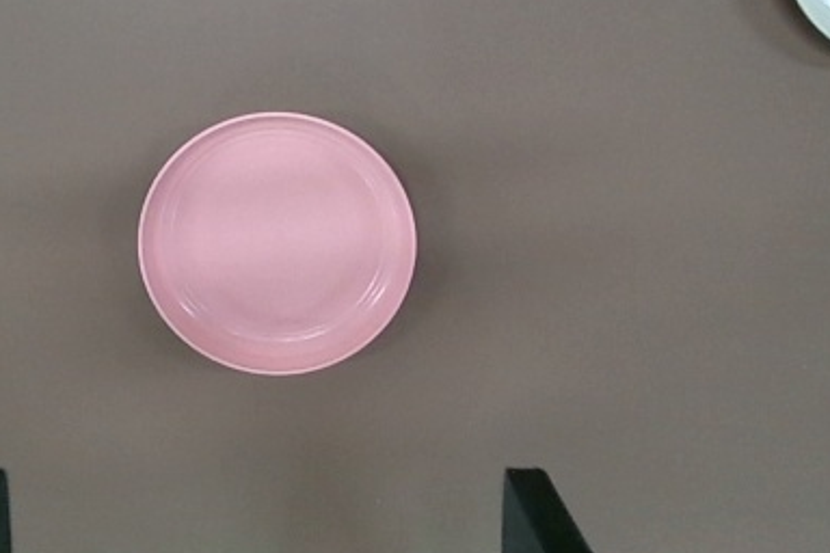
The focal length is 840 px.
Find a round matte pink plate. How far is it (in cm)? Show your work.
Pixel: (277, 225)
Endpoints: (182, 148), (371, 337)
Apparent size = √((371 − 182)² + (337 − 148)²) = 267 px
True size ≈ 19.6 cm
Distance from the camera = focal length × true size ÷ apparent size = 840 × 19.6 ÷ 267 = 61.7 cm
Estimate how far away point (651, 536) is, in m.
0.688
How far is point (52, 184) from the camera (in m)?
0.611
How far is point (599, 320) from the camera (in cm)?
64.0
